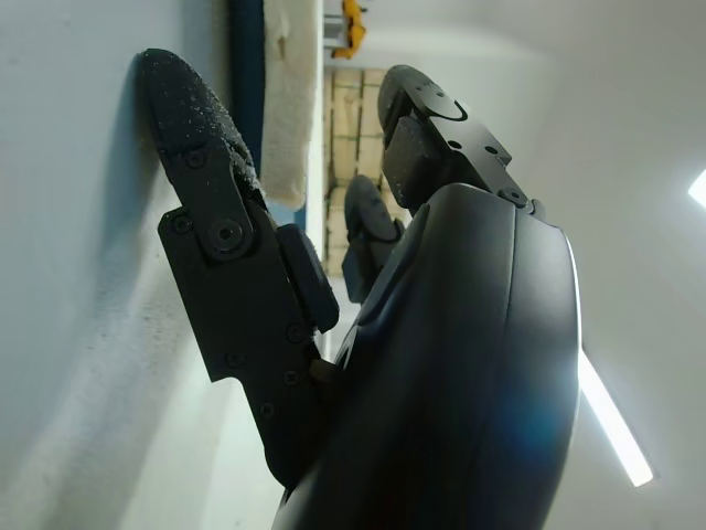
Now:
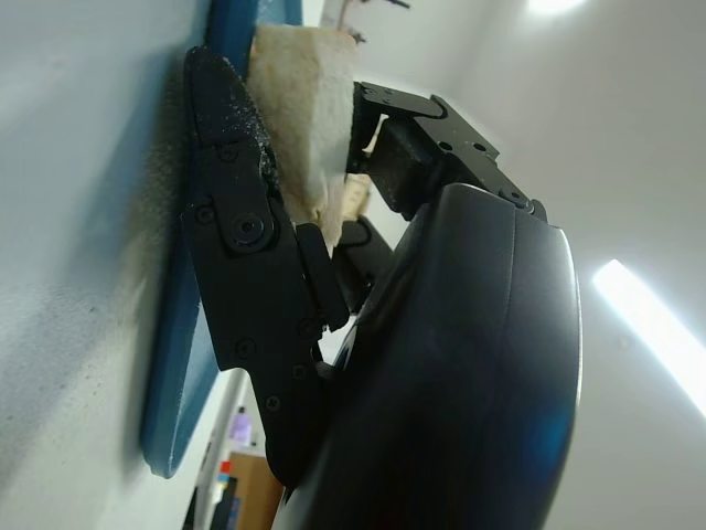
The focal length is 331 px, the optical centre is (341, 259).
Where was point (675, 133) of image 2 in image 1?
out of view
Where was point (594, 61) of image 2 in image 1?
out of view
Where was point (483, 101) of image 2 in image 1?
[523, 20]
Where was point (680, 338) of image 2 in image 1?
out of view
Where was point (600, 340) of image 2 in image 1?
out of view
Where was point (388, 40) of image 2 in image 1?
out of view
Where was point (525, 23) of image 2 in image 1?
out of view
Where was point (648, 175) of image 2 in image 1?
out of view
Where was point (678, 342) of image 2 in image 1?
out of view
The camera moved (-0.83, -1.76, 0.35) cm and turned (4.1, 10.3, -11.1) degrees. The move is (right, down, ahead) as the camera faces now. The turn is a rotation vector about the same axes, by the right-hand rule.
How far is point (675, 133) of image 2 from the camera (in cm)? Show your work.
Same point in image 1: out of view, so can't triangulate
Estimated depth ≈ 206.7 cm
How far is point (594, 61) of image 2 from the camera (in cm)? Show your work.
Same point in image 1: out of view, so can't triangulate
Estimated depth ≈ 271.2 cm
